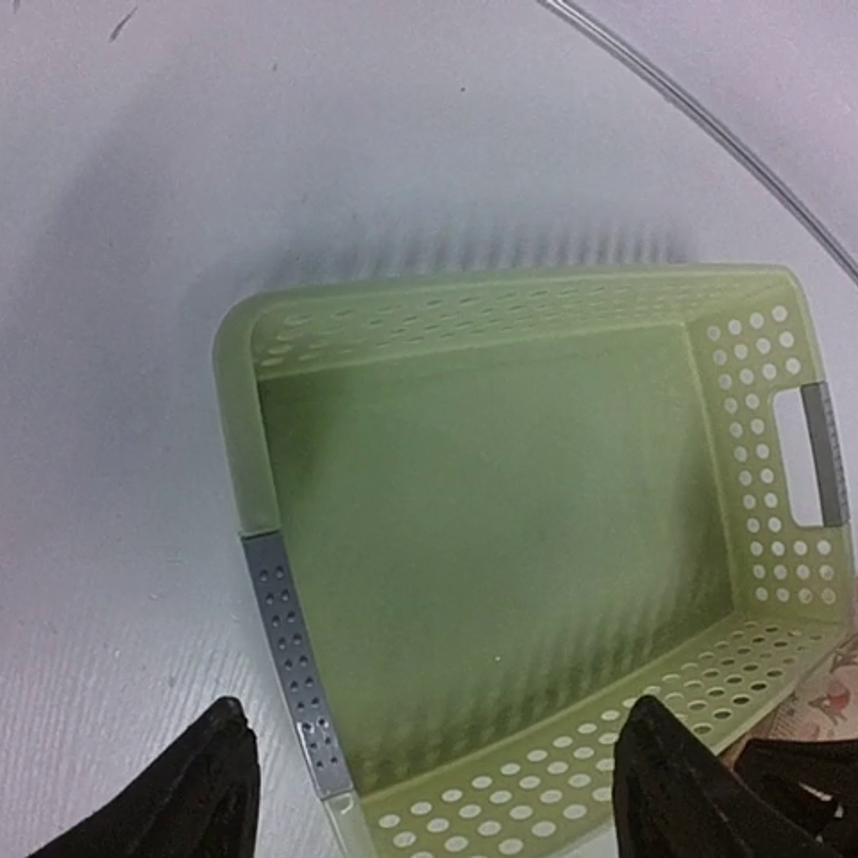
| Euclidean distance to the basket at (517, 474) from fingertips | 19.9 centimetres |
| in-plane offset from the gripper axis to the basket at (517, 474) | right by 3.6 centimetres, then down by 5.9 centimetres |
